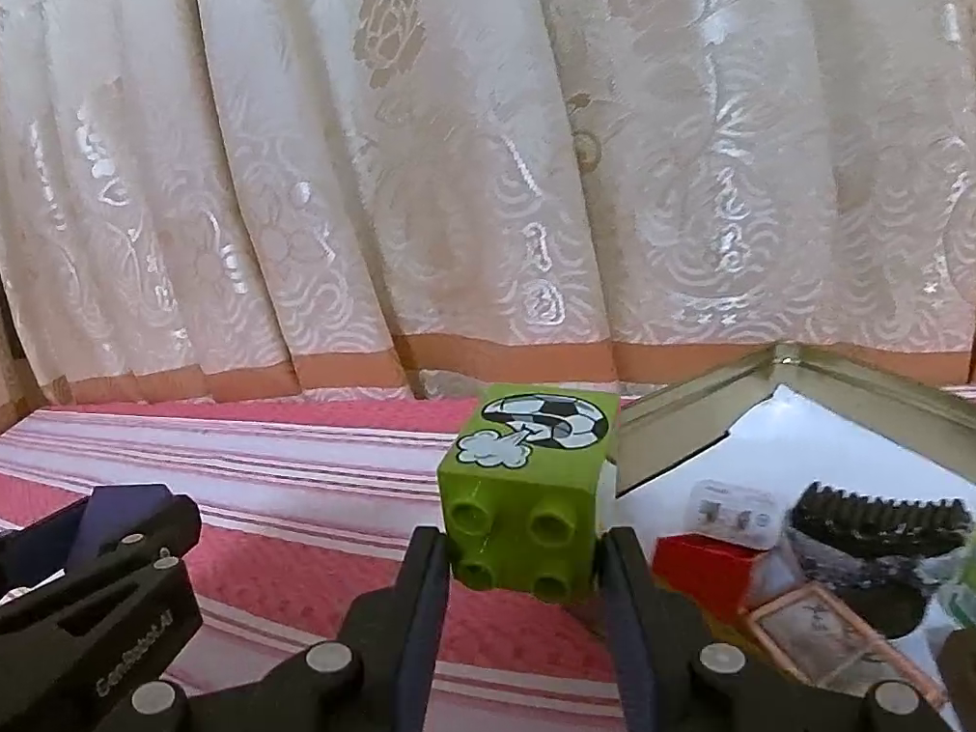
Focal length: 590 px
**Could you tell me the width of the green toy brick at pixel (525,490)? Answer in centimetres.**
3 centimetres

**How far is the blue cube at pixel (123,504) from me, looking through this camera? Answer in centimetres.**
17 centimetres

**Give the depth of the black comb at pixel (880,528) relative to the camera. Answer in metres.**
0.18 metres

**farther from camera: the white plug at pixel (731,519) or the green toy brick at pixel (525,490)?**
The white plug

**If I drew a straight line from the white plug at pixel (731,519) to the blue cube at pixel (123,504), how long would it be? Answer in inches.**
9 inches

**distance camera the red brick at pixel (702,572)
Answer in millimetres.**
169 millimetres

